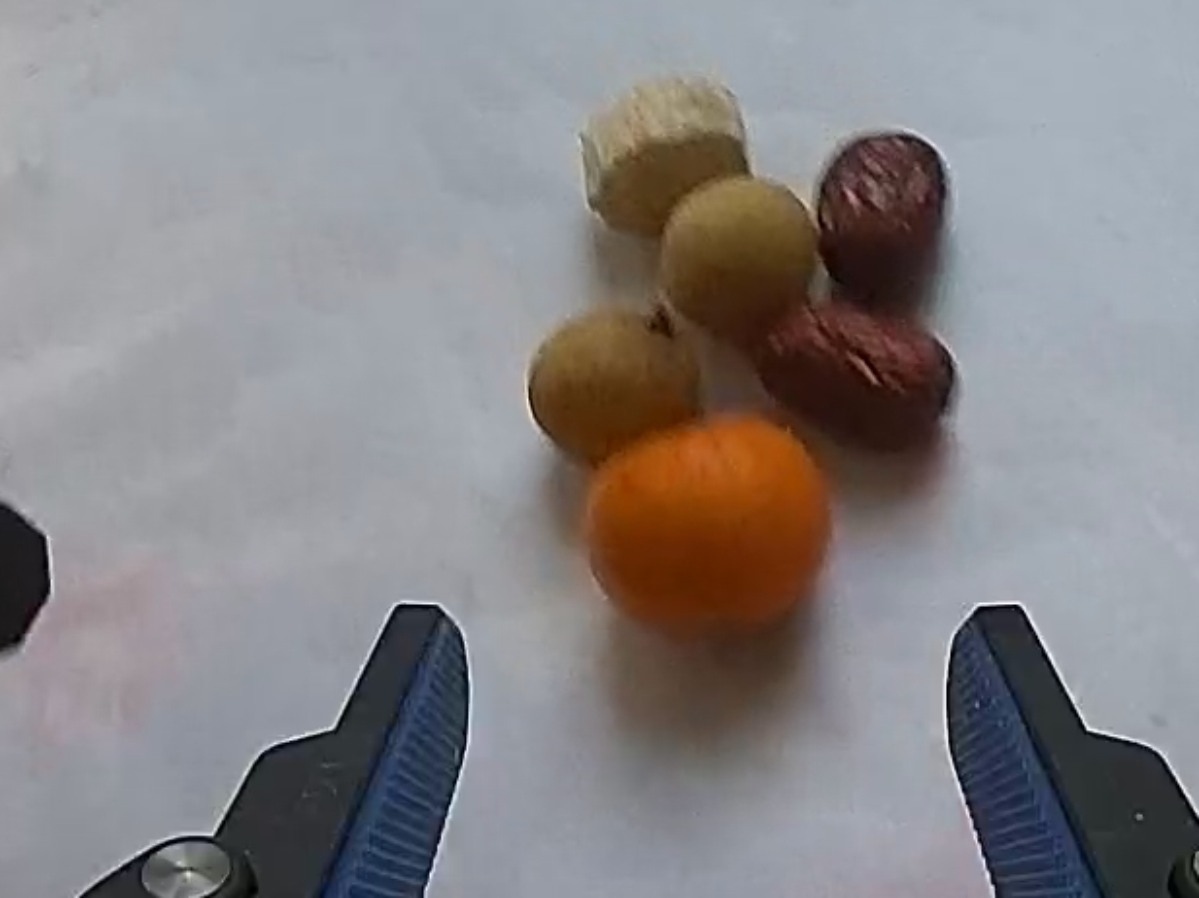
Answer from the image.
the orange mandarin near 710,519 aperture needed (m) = 0.03
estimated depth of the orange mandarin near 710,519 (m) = 0.14
